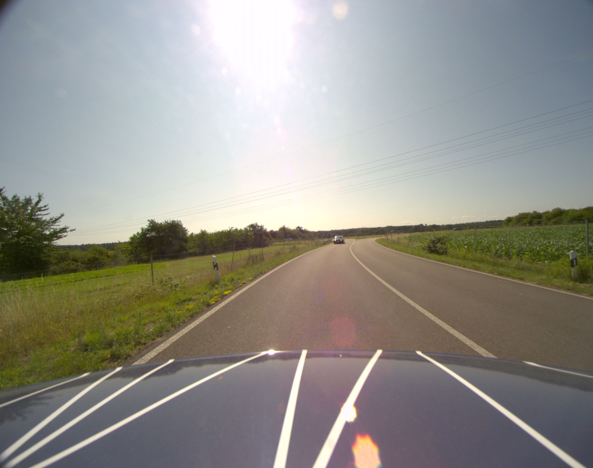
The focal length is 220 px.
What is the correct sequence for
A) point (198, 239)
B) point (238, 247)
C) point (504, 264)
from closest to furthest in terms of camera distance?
point (504, 264) → point (198, 239) → point (238, 247)

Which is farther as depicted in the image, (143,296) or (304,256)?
(304,256)

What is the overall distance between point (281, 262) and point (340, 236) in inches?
1130

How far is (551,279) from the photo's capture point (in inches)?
279

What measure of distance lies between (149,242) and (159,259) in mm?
3932

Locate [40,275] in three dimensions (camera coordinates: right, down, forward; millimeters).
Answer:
(-25121, 4097, 22718)

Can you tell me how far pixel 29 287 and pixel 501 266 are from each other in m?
28.7

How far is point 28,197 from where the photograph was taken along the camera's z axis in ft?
79.0

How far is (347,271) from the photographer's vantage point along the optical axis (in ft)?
33.3

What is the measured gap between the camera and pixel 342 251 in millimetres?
21387

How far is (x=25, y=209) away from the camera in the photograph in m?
23.8

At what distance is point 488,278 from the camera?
7.95 metres

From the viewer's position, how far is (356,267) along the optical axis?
11.2 metres

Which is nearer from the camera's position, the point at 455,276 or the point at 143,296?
the point at 143,296

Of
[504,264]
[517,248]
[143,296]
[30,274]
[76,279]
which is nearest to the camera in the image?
[143,296]

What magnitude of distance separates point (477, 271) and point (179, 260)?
1451 inches

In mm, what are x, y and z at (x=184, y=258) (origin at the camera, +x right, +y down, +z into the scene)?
(-20166, 4426, 40659)

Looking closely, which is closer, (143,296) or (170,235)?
(143,296)

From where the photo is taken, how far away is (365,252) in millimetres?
19901

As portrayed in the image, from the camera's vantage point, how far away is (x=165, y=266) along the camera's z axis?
27.1 m

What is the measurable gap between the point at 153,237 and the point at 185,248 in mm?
5144

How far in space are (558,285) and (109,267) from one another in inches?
1545

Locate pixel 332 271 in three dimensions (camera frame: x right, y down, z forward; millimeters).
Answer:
(1695, 1745, 10331)
